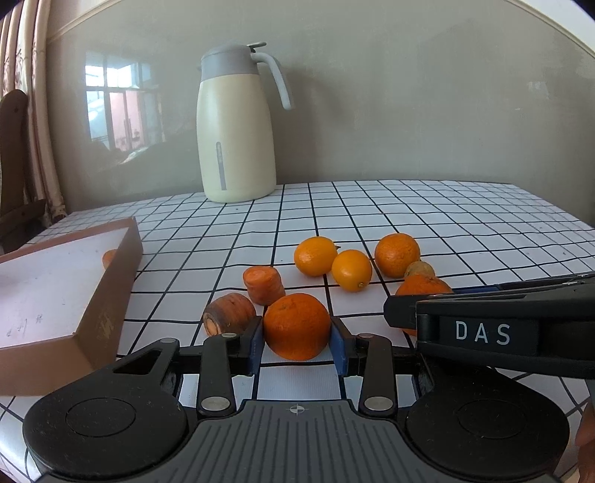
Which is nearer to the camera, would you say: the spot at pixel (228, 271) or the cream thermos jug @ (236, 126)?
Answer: spot at pixel (228, 271)
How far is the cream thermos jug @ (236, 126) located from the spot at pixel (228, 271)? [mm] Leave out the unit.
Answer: 259
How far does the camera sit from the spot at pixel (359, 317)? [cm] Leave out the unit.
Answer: 18.5
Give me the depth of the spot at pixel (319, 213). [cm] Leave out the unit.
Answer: 37.5
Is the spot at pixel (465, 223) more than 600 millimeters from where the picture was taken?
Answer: No
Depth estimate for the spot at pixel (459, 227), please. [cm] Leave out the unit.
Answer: 31.3
